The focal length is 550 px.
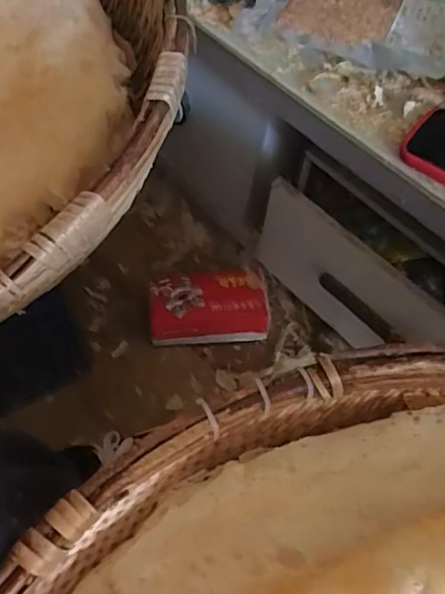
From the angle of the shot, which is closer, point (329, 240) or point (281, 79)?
point (281, 79)

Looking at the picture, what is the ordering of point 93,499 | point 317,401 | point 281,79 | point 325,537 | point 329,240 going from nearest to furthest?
point 93,499 → point 325,537 → point 317,401 → point 281,79 → point 329,240

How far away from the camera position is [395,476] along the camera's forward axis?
1.311ft

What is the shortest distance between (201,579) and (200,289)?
1.681 feet

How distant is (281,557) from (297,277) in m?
0.50

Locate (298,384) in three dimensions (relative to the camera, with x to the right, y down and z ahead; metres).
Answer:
(0.051, 0.060, 0.380)

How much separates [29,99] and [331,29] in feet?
1.04

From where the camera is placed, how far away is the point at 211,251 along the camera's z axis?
92.0 centimetres

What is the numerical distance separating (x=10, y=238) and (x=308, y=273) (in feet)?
1.45

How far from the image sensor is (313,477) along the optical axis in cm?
40.4

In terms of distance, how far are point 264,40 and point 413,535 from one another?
1.592ft

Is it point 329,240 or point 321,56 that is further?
point 329,240

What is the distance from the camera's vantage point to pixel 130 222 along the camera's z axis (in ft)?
3.14

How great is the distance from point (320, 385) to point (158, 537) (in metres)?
0.16

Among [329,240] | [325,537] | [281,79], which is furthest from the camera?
[329,240]

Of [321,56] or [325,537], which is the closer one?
[325,537]

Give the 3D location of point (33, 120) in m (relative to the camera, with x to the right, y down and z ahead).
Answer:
(-0.191, -0.179, 0.544)

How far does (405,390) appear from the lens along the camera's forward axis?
1.419 ft

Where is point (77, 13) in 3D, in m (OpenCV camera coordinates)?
(-0.164, -0.321, 0.611)

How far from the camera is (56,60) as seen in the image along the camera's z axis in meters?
0.59

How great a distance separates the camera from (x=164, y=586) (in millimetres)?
360

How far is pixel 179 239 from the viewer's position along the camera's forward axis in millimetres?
935

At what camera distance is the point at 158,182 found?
0.94 m
